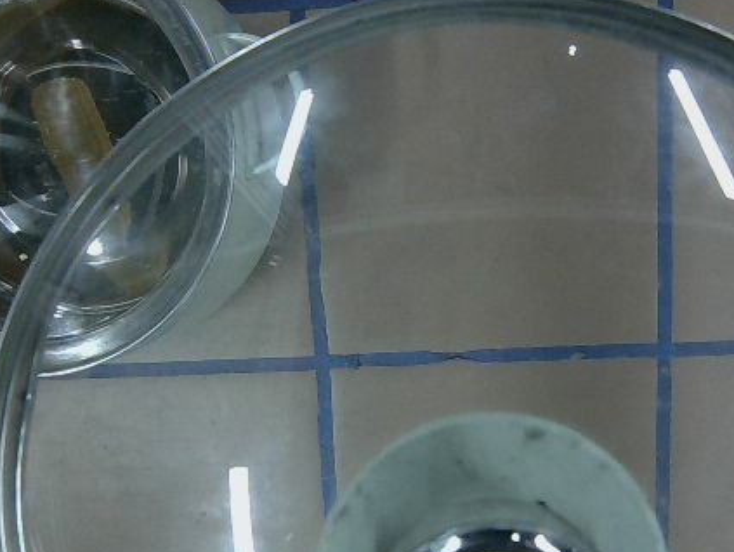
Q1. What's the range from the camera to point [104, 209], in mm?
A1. The camera is 142mm from point [104, 209].

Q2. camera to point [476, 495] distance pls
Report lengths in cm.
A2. Approximately 14.6cm.

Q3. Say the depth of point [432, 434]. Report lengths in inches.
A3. It's roughly 5.9in from the lens.

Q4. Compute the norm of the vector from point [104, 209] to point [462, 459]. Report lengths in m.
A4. About 0.077m, straight-line.

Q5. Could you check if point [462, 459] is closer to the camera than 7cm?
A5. no

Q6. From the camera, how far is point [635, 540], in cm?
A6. 14.4cm or so.

